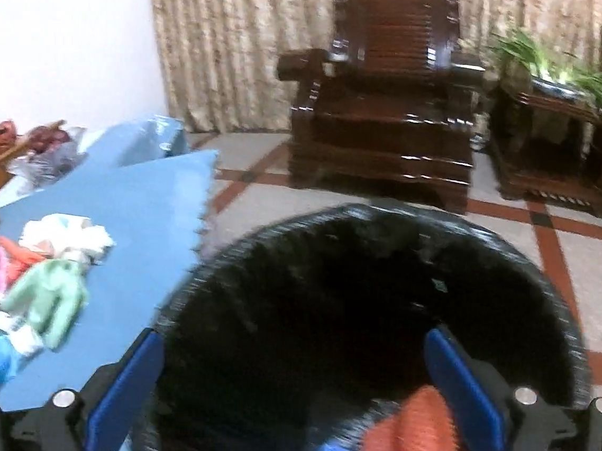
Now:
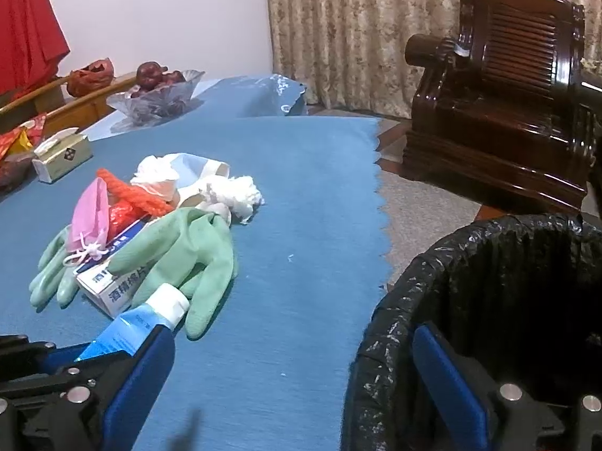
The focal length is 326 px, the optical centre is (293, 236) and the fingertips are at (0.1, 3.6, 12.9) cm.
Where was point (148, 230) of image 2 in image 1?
[24, 280]
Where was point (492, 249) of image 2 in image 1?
[267, 250]
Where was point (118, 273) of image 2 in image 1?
[10, 312]
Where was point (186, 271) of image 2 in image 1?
[49, 305]
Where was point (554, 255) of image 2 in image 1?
[345, 240]
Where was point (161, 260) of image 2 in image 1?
[35, 299]
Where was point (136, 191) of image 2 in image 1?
[23, 251]
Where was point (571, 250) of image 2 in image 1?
[358, 234]
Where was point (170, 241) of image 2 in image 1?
[37, 285]
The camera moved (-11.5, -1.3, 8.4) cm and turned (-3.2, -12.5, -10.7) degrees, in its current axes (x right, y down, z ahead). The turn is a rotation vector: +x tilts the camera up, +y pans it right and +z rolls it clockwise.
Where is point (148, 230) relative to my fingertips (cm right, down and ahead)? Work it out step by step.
In image 1: (24, 280)
Lens distortion: too large to triangulate
Estimated depth ≈ 23.1 cm
Right of the camera ≈ -11.0 cm
Down from the camera ≈ -0.4 cm
Offset = (right, down, depth) − fingertips = (-11.0, -0.4, 23.1) − (0.1, 3.6, 12.9) = (-11.1, -4.0, 10.2) cm
Would the fingertips close on that exact spot? no
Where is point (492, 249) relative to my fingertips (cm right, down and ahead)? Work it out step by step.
In image 1: (267, 250)
Lens distortion: too large to triangulate
Estimated depth ≈ 22.2 cm
Right of the camera ≈ 15.7 cm
Down from the camera ≈ 1.0 cm
Offset = (right, down, depth) − fingertips = (15.7, 1.0, 22.2) − (0.1, 3.6, 12.9) = (15.6, -2.6, 9.3) cm
Would the fingertips close on that exact spot? no
